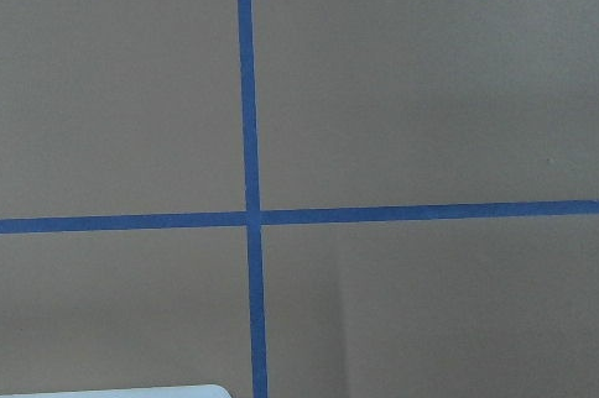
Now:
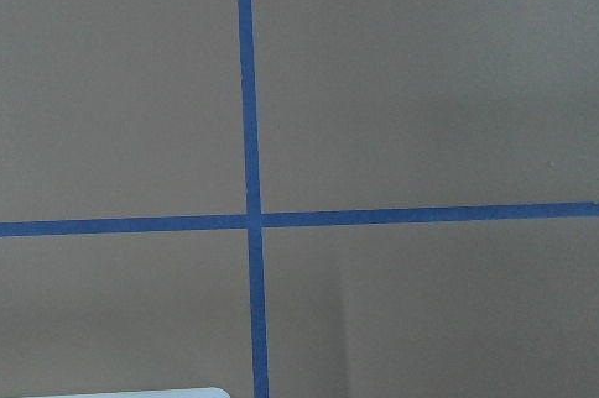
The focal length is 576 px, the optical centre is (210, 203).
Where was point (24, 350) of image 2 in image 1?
[22, 347]
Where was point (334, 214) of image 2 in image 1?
[334, 211]
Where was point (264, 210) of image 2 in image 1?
[263, 207]
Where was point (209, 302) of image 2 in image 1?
[208, 299]
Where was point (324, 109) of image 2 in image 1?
[324, 106]
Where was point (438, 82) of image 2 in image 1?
[438, 79]
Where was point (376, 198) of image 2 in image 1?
[376, 195]
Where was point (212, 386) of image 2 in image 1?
[211, 383]
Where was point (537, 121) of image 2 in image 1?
[537, 119]
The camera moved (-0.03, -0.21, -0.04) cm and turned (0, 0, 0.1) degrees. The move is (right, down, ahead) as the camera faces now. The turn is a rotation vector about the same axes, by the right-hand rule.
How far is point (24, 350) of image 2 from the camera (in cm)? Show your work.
In image 1: (22, 347)
Lens distortion: small
Corrected for the turn = (22, 347) rotated by (0, 0, -0.1) degrees = (22, 347)
Disparity in y = 347 - 350 = -3 px, too small to triangulate
Depth by eye: about 39.3 cm
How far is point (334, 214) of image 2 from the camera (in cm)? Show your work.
In image 1: (334, 211)
Lens distortion: small
Corrected for the turn = (334, 211) rotated by (0, 0, -0.1) degrees = (334, 211)
Disparity in y = 211 - 214 = -3 px, too small to triangulate
Depth by eye: about 39.8 cm
